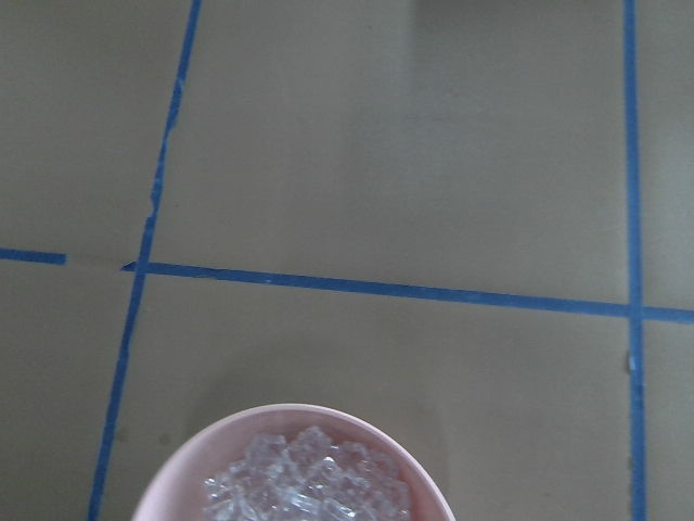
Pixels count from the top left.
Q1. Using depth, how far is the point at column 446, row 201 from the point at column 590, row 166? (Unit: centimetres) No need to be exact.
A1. 11 centimetres

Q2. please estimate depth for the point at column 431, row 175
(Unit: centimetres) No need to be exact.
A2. 40 centimetres

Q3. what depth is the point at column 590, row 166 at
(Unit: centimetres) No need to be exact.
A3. 39 centimetres

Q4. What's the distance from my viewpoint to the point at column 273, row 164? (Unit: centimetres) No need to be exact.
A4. 42 centimetres

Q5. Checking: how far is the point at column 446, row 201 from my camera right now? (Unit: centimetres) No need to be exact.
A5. 39 centimetres

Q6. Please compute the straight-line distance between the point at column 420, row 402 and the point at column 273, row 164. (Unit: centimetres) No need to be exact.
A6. 22 centimetres

